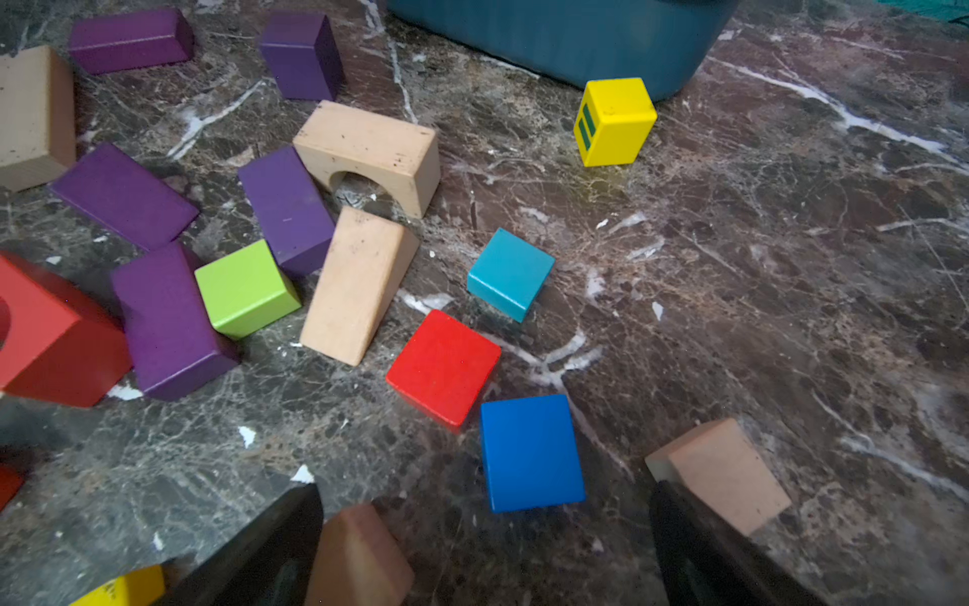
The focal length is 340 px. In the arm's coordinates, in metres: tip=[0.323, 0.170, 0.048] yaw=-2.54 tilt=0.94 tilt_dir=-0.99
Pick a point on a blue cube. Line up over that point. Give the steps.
Blue cube: at (529, 451)
Spot straight below the gripper: (478, 504)
Error right in the picture ≈ 0.015 m
Error up in the picture ≈ 0.014 m
Picture right, in the arm's axes = (cos(yaw), sin(yaw)) = (cos(-2.54), sin(-2.54)) = (-0.824, -0.566)
Picture up, in the arm's axes = (-sin(yaw), cos(yaw)) = (0.566, -0.824)
Move = error right × picture right + error up × picture up = 0.015 × (-0.824, -0.566) + 0.014 × (0.566, -0.824) = (-0.004, -0.020) m
New position = tip + move = (0.323, 0.170) + (-0.004, -0.020) = (0.319, 0.150) m
Length of the move = √((-0.004)² + (-0.020)²) = 0.02040 m
Lined up to begin with (within 0.02 m)? 0.02040 ≥ 0.02, so no
